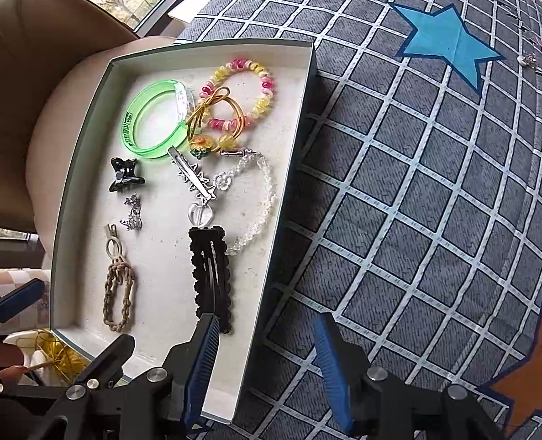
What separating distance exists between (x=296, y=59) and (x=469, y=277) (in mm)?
219

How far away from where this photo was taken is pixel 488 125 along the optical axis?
0.591 feet

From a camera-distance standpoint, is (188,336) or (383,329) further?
(188,336)

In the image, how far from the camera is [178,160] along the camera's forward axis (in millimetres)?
216

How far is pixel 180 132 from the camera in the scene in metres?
0.217

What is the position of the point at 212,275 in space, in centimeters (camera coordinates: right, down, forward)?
(-4.4, 4.1, 20.3)

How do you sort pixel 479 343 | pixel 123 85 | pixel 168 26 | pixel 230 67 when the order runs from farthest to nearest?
1. pixel 168 26
2. pixel 123 85
3. pixel 230 67
4. pixel 479 343

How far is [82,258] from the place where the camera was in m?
0.240

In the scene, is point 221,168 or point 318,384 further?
point 221,168

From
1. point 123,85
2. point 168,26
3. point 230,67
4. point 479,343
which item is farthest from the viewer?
point 168,26

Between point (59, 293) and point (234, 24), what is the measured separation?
330 millimetres

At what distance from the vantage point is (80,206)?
23.7 cm

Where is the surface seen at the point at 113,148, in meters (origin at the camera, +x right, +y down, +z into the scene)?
(-0.158, -0.077, 0.247)

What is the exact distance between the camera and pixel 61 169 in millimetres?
436

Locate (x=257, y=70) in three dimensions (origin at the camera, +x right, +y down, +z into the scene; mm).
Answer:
(-11, -129, 216)

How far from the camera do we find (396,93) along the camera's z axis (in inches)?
7.91

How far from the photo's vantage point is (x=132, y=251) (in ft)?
0.740

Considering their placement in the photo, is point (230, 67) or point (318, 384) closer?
point (318, 384)

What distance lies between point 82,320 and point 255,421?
0.203 m

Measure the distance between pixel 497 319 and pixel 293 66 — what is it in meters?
0.268

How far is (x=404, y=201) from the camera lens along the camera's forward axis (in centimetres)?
18.9

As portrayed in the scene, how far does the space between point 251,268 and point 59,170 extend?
49.1cm

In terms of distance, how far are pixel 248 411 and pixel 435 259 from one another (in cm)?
19.1
